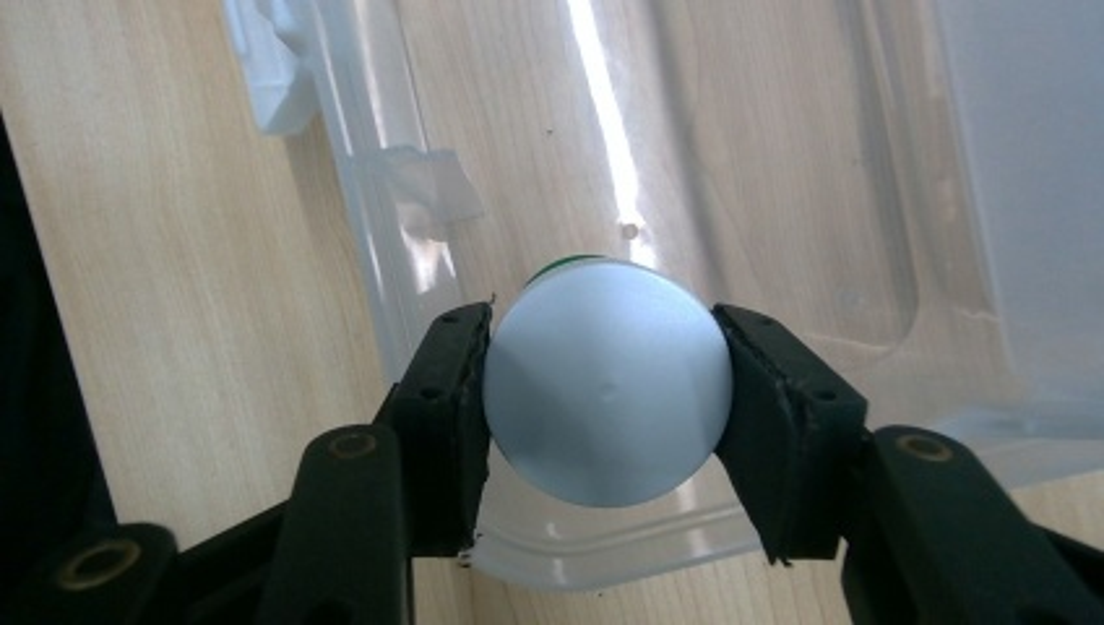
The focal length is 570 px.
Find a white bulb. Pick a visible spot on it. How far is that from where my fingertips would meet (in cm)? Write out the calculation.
Where the fingertips would meet: at (595, 345), depth ≈ 11.2 cm
White bulb: at (607, 376), depth ≈ 8.7 cm
Ahead = object depth - fingertip depth = 8.7 - 11.2 = -2.5 cm
Right of the fingertips ≈ 0.0 cm
Down from the fingertips ≈ 0.3 cm
Distance = sqrt(ahead^2 + right^2 + down^2) = sqrt((-2.5)^2 + 0.0^2 + 0.3^2) = 2.5 cm
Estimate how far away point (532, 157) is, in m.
0.216
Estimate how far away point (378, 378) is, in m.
0.218
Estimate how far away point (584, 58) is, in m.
0.215
